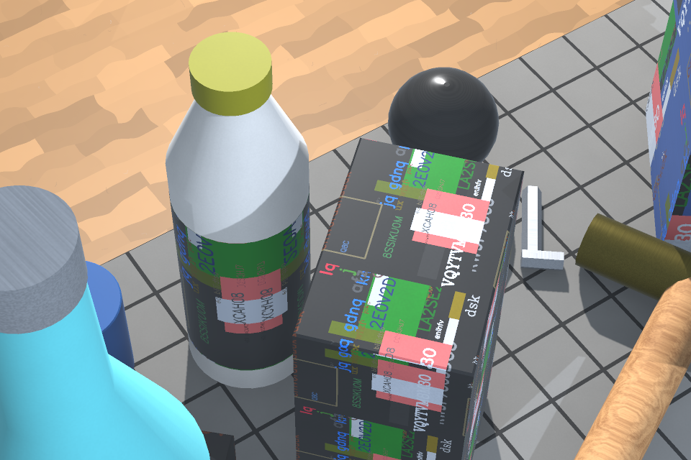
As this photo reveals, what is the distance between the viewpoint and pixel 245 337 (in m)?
0.630

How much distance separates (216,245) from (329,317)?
0.098m

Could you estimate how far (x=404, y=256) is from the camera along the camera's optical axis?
0.512 meters

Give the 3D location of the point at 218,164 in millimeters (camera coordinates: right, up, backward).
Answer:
(-47, 24, -553)

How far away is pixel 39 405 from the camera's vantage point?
0.363 metres

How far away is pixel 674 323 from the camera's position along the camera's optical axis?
65.5cm

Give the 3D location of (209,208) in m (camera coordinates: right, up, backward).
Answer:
(-0.052, 0.008, -0.564)

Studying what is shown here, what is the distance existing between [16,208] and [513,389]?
0.365 meters

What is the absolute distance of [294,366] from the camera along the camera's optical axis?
0.507 m

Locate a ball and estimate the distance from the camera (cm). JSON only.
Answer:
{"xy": [445, 114], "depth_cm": 69.7}

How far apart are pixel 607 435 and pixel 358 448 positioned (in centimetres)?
13.2

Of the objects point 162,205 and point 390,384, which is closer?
point 390,384

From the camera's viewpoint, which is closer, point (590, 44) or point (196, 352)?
point (196, 352)

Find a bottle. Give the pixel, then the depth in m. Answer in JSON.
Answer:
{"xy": [240, 215], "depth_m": 0.563}

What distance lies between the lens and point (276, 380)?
2.175 feet

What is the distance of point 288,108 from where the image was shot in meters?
1.590

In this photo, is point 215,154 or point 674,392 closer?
point 215,154

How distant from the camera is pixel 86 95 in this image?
159.8cm

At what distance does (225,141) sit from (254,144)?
11mm
